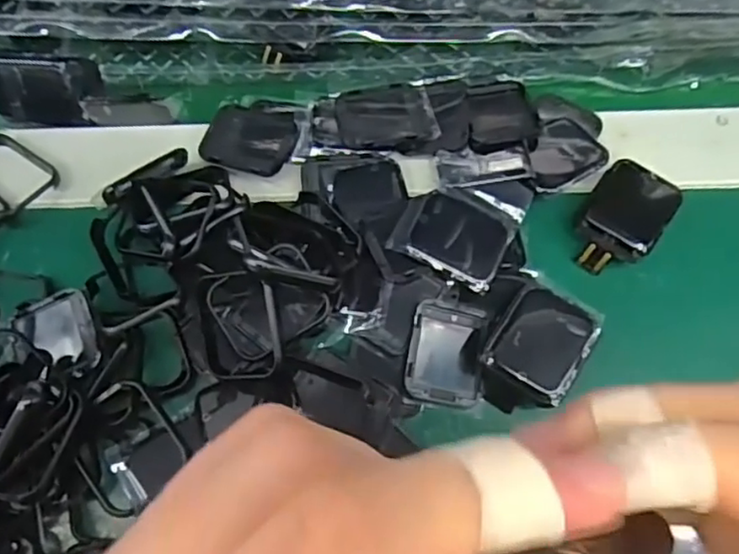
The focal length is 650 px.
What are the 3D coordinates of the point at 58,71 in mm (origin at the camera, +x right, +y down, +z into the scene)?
(-139, -93, 281)

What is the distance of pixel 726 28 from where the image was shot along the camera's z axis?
1.003 feet

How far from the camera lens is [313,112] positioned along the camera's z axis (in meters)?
0.303

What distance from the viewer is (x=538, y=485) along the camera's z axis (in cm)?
8.7

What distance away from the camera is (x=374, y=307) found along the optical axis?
0.264 metres

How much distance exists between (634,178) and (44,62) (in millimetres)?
265

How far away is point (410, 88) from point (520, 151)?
59 millimetres

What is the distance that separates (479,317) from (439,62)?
135 millimetres

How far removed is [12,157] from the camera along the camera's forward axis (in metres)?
0.286

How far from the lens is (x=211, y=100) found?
312 millimetres

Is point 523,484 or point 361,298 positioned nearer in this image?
point 523,484

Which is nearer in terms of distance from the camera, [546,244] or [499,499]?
[499,499]

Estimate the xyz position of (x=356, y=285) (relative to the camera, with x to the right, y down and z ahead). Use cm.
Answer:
(-0.5, 0.4, 26.7)

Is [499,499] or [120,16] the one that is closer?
[499,499]

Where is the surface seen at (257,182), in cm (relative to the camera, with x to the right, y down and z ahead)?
(-4.9, -4.2, 28.2)

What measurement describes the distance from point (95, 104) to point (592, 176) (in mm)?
221

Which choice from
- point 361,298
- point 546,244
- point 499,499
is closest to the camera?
point 499,499

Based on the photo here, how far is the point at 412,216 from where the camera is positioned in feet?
0.891

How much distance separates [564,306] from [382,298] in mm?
72

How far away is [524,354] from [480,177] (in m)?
0.078

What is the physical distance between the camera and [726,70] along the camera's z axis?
325mm

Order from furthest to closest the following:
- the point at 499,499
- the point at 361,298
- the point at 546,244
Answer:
1. the point at 546,244
2. the point at 361,298
3. the point at 499,499

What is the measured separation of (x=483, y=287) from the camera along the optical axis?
269 millimetres
